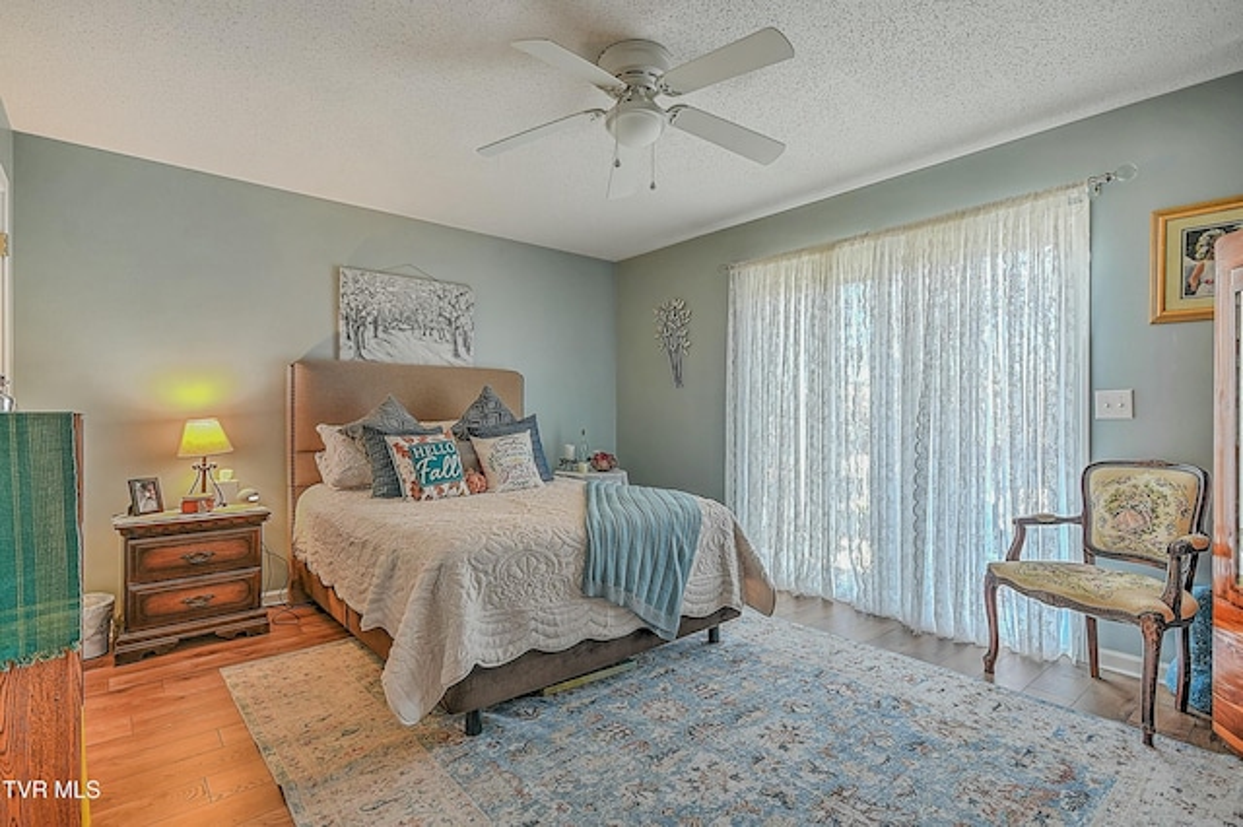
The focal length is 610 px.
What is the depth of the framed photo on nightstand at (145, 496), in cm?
322.7
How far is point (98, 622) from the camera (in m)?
3.029
